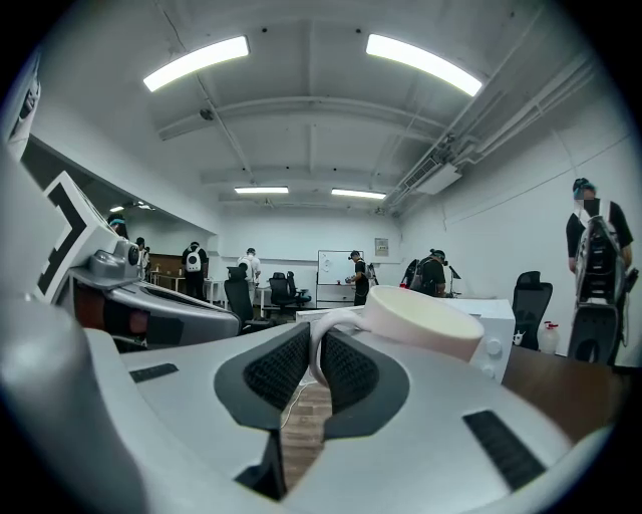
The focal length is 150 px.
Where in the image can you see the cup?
[422, 324]

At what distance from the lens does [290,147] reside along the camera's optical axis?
8.581ft

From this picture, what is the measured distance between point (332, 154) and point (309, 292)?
3528 millimetres

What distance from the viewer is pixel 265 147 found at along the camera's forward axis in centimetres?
257.7

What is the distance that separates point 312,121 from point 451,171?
2.490 m

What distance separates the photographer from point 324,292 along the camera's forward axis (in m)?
4.064

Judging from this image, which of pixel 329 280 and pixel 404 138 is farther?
pixel 329 280

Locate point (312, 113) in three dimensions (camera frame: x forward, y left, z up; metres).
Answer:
(1.764, 0.108, 2.051)

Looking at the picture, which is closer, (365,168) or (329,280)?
(365,168)

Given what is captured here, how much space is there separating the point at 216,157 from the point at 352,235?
4.092 meters

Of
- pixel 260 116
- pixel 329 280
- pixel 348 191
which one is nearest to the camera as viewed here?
pixel 260 116

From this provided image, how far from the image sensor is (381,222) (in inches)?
180.40

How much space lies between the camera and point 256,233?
4367 mm

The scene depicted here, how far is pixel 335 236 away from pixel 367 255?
112.4 cm

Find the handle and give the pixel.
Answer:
(320, 331)

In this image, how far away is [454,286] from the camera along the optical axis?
7.889 feet

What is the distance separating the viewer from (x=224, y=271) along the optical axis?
13.804 ft

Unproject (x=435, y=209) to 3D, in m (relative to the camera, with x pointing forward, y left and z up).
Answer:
(3.021, -2.764, 1.047)

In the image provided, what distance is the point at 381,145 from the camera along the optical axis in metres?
2.413
